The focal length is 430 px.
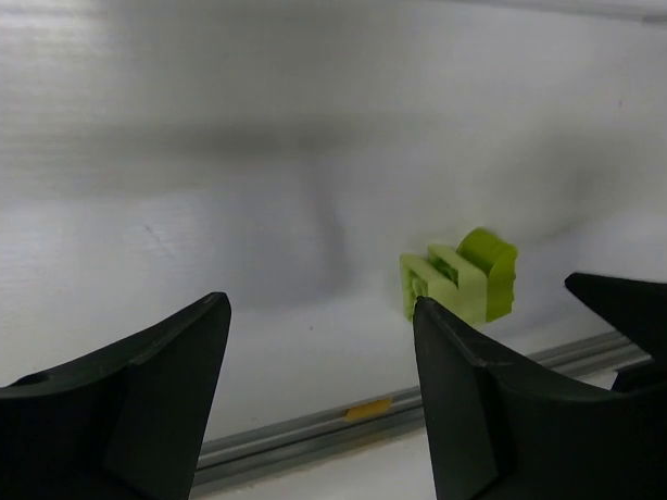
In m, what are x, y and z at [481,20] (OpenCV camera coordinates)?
(0.071, -0.110, 0.204)

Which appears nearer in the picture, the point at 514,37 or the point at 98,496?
the point at 98,496

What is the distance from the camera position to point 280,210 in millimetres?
209

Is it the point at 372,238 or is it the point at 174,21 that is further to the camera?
the point at 372,238

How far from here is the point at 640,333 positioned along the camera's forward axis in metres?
0.223

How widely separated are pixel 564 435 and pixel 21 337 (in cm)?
21.8

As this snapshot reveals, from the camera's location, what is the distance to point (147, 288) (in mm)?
200

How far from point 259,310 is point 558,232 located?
21.0 centimetres

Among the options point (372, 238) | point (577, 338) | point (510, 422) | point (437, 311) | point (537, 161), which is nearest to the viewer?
point (510, 422)

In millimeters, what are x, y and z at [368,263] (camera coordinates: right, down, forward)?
(20, 8, 243)

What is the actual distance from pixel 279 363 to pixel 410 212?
0.116 meters

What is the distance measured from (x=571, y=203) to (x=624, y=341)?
201mm

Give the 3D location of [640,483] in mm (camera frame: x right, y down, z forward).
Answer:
(31, 24, 42)

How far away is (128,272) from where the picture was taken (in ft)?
0.635

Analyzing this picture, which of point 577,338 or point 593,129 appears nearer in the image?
point 593,129

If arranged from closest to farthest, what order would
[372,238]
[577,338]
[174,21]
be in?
[174,21] → [372,238] → [577,338]

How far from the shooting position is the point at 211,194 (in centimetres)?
19.2

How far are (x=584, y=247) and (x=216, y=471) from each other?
301mm

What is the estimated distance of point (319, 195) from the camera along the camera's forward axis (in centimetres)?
21.3

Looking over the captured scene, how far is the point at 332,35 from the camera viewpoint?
182mm

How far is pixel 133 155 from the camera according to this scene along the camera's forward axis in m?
0.174

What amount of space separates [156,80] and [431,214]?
15.5 cm

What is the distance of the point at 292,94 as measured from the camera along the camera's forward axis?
0.612ft
